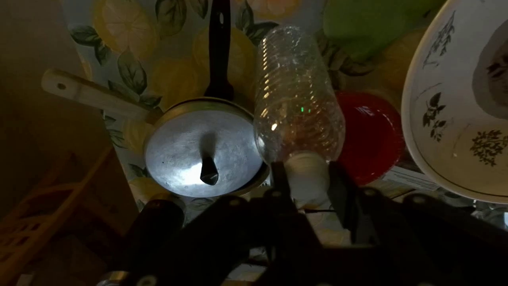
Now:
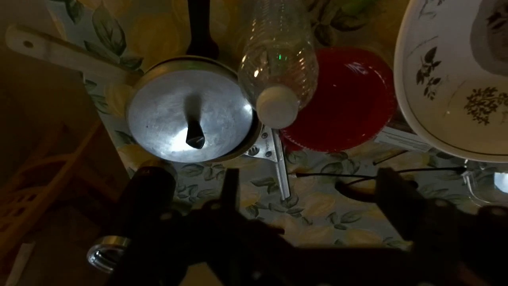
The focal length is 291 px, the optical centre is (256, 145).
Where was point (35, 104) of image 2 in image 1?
[46, 133]
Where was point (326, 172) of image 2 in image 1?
[334, 209]
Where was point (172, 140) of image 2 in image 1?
[186, 176]
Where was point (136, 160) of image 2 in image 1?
[146, 193]
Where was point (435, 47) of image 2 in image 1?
[439, 93]
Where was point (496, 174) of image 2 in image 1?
[505, 213]
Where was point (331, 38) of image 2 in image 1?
[340, 82]
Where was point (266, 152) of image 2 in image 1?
hidden
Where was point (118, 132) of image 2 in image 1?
[131, 165]
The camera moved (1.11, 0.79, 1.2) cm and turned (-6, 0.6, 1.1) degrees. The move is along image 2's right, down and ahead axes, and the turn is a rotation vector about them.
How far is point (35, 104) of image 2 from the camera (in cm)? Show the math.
In image 1: (46, 133)
Lens distortion: small
Without the rotation = (46, 133) rotated by (6, -0.6, -1.1) degrees = (39, 106)
Parallax in x = 39 - 35 = 4 px, too small to triangulate
Depth by eye ≈ 135.7 cm
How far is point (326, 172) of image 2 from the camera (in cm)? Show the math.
In image 1: (334, 209)
Lens distortion: small
Without the rotation = (334, 209) rotated by (6, -0.6, -1.1) degrees = (330, 176)
Parallax in x = 330 - 326 = 4 px, too small to triangulate
Depth by eye ≈ 49.4 cm
